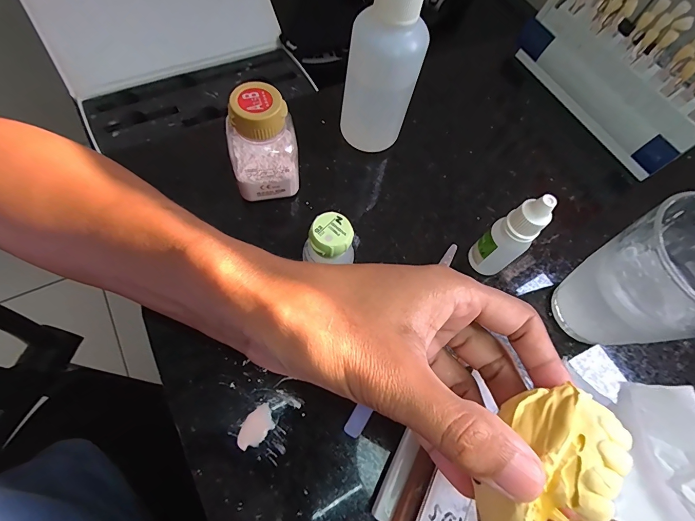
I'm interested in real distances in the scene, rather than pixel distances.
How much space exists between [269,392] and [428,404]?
11.9cm

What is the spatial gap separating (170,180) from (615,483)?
0.30 metres

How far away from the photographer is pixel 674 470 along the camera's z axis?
16.3 centimetres

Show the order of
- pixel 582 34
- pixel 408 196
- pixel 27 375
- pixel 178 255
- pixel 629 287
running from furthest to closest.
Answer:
pixel 27 375, pixel 582 34, pixel 408 196, pixel 629 287, pixel 178 255

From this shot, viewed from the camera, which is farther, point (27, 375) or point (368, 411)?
point (27, 375)

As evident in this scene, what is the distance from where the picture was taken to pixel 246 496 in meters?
0.18

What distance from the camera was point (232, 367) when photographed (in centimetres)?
20.7

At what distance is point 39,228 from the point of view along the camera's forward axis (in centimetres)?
18.2

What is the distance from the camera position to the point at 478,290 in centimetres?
15.7

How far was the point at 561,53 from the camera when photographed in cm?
31.9

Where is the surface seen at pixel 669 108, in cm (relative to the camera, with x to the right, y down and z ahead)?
(24.9, -11.8, 27.5)

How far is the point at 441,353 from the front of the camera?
18.2 cm

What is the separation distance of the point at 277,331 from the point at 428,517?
0.394 ft

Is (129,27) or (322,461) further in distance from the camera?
(129,27)

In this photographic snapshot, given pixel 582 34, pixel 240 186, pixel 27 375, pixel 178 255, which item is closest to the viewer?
pixel 178 255

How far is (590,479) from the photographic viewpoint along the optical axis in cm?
11.0

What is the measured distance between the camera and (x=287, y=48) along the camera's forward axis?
1.243 ft

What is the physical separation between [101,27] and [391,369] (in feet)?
1.59

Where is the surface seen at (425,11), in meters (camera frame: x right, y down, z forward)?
(0.098, -0.315, 0.448)

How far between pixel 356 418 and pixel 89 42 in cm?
46.1

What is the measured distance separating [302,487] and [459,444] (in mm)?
118

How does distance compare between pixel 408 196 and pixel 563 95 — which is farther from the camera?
pixel 563 95

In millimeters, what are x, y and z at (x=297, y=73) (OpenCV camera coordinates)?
(-53, -200, 378)
